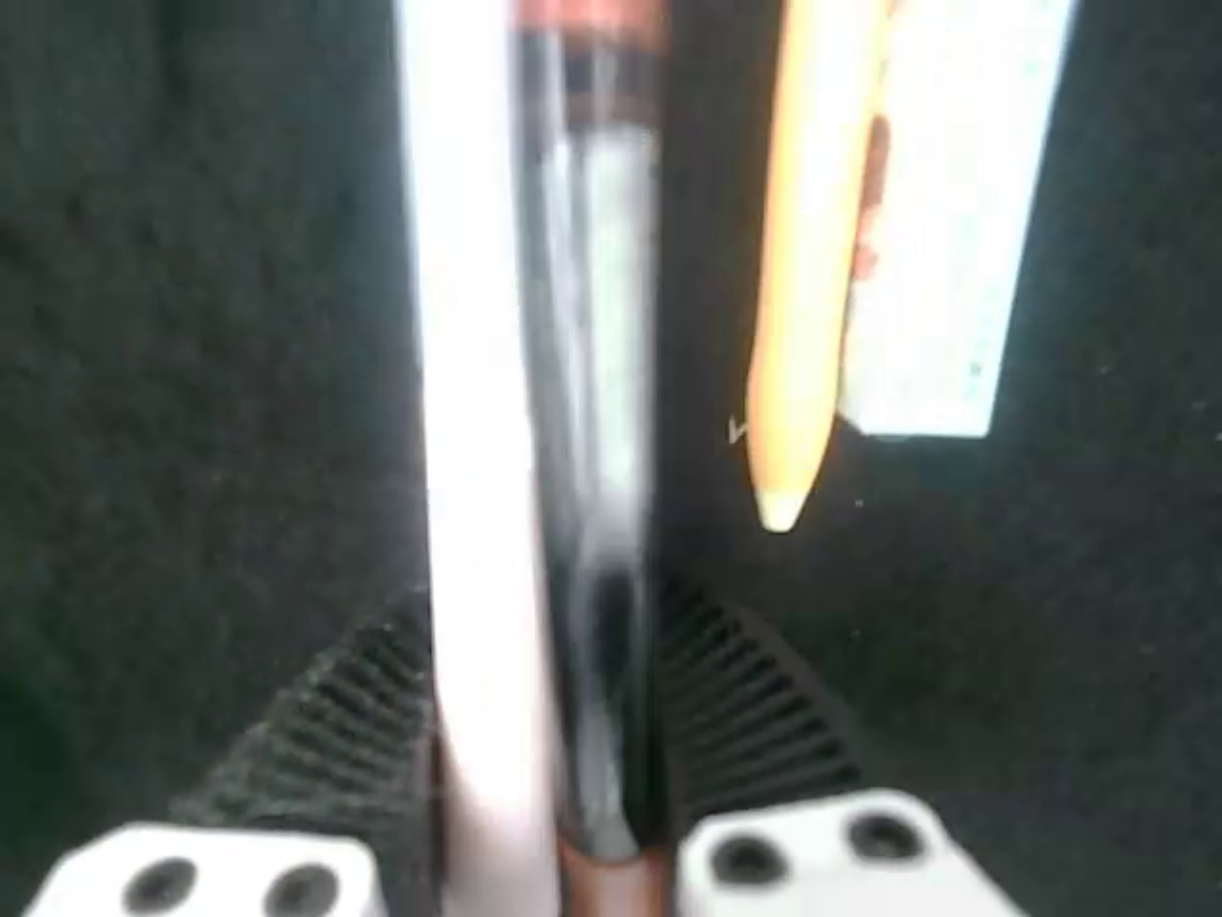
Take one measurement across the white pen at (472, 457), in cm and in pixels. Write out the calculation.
Actual size ≈ 1.2 cm
Edge pixels: (426, 460), (533, 455)
Size in the image = √((533 - 426)² + (460 - 455)²) = 107 px
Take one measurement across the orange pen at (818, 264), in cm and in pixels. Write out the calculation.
Actual size ≈ 1.1 cm
Edge pixels: (760, 258), (851, 268)
Size in the image = √((851 - 760)² + (268 - 258)²) = 92 px
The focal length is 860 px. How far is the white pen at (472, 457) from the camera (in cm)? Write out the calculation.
Depth = focal length · actual size / size in the image = 860 · 1.2 / 107 = 9.6 cm
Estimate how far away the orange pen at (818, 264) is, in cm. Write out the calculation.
Depth = focal length · actual size / size in the image = 860 · 1.1 / 92 = 10.3 cm
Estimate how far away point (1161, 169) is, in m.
0.111
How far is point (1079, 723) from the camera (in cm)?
13.4
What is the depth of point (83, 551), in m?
0.119
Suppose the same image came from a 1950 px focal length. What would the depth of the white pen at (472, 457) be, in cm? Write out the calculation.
Depth = focal length · actual size / size in the image = 1950 · 1.2 / 107 = 21.9 cm
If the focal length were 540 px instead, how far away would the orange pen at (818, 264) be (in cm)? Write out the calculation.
Depth = focal length · actual size / size in the image = 540 · 1.1 / 92 = 6.5 cm
